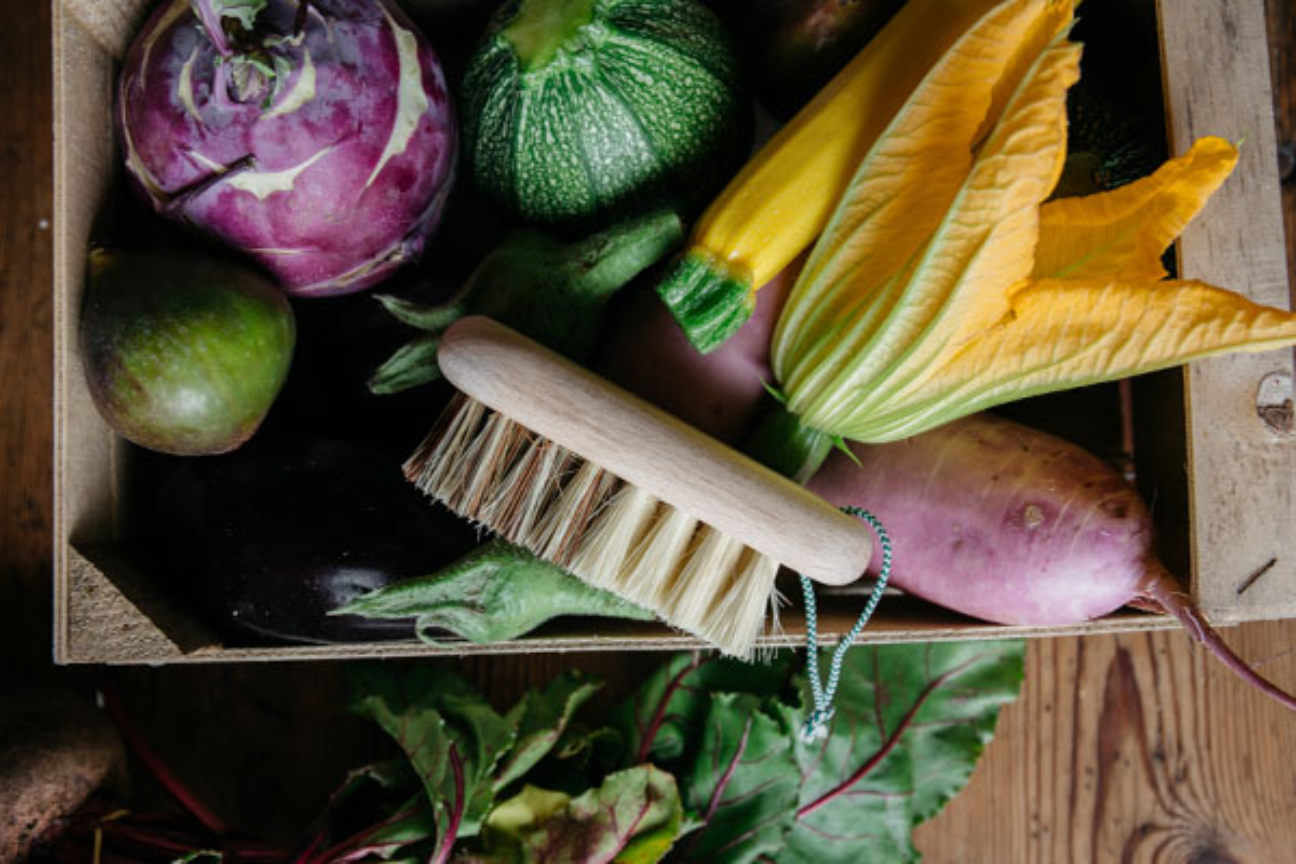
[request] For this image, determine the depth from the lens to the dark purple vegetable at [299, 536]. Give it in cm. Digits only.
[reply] 43.6
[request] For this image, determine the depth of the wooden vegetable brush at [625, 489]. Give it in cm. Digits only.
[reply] 39.3
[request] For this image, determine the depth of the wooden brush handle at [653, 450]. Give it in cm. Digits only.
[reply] 36.9
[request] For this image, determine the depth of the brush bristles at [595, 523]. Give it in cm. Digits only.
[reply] 39.7
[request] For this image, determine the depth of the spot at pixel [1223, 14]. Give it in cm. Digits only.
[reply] 42.6
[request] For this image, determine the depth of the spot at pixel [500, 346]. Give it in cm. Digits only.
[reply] 37.1
